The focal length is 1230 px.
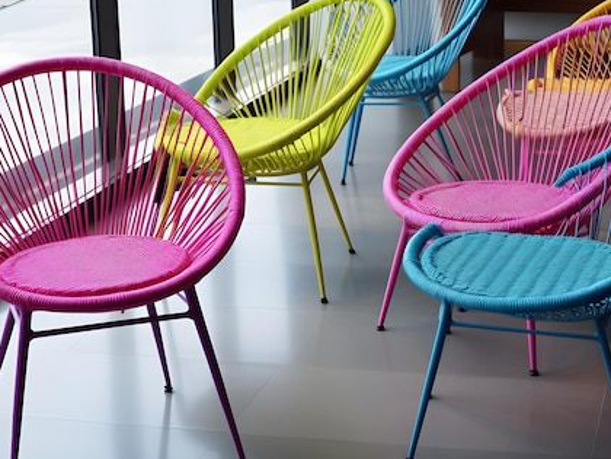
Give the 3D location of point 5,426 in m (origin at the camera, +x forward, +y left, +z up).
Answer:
(2.69, 0.65, -0.43)

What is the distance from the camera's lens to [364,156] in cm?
515

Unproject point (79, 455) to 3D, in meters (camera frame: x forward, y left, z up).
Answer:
(2.55, 0.47, -0.47)

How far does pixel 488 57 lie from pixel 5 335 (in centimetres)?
506

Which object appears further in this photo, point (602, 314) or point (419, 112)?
point (419, 112)

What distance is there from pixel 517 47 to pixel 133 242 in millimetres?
5214

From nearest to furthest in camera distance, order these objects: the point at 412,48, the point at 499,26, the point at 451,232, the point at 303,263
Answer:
the point at 451,232 → the point at 303,263 → the point at 412,48 → the point at 499,26

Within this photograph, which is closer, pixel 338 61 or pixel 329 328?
pixel 329 328

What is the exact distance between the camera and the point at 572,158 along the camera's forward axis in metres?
3.21

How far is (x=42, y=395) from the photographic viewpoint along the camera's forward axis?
284 centimetres

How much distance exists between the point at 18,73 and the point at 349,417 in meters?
1.03

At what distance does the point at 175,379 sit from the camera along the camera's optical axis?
2.92m

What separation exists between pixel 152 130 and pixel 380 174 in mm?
1066

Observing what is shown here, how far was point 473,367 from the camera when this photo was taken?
2958 millimetres

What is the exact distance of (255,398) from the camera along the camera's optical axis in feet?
9.22

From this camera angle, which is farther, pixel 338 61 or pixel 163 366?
pixel 338 61

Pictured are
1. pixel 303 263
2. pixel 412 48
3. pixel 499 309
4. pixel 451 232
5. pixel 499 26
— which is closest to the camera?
pixel 499 309

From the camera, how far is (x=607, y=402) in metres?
2.74

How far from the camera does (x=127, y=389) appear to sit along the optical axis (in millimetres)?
2870

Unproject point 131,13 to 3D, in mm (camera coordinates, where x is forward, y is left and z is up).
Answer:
(5337, 752, 932)

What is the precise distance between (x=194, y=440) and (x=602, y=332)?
35.3 inches

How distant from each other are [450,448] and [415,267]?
1.35 ft

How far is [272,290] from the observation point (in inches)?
139
